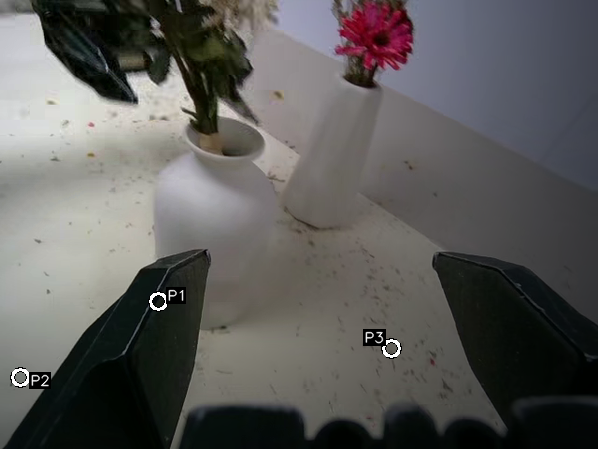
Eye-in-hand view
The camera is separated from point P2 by 22.0 cm.
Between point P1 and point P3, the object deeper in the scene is point P3.
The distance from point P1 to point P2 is 22.1 cm.
